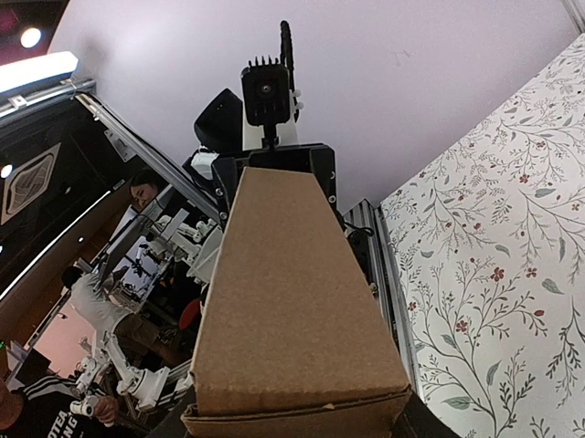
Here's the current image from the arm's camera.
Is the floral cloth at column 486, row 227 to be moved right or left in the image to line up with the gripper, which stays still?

left

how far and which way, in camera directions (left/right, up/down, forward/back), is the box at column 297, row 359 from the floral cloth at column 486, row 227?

270 mm to the left, then 18 mm down, then 314 mm back

